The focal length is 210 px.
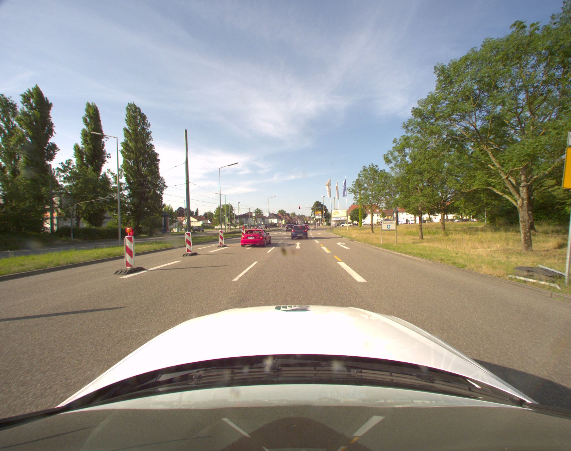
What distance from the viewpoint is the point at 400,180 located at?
18.8 meters

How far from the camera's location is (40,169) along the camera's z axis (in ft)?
115

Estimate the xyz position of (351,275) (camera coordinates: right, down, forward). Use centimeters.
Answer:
(186, 150, 640)

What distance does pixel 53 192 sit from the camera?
26394 mm

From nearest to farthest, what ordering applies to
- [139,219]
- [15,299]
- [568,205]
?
[15,299]
[568,205]
[139,219]

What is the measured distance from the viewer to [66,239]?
25253 millimetres

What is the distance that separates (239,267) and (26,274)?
653cm

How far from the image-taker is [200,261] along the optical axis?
8888 millimetres

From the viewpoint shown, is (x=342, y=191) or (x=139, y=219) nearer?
(x=342, y=191)

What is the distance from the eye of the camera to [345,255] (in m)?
10.3

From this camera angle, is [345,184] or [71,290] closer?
[71,290]

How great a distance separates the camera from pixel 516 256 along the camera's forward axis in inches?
343

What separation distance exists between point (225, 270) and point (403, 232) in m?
24.5

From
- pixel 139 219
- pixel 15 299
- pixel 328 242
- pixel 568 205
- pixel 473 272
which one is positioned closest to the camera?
pixel 15 299

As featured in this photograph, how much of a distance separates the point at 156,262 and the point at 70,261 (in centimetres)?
293

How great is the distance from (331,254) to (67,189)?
33.2m

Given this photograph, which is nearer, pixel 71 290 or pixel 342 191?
pixel 71 290

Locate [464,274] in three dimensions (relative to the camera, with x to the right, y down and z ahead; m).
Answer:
(5.18, 1.48, 6.30)

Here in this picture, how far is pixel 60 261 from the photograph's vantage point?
8.34 metres

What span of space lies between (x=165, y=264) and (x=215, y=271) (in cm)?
291

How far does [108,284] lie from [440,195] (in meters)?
29.6

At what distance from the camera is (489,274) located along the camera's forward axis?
236 inches

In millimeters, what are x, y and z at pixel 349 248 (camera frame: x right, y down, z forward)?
(3704, 1483, 13147)
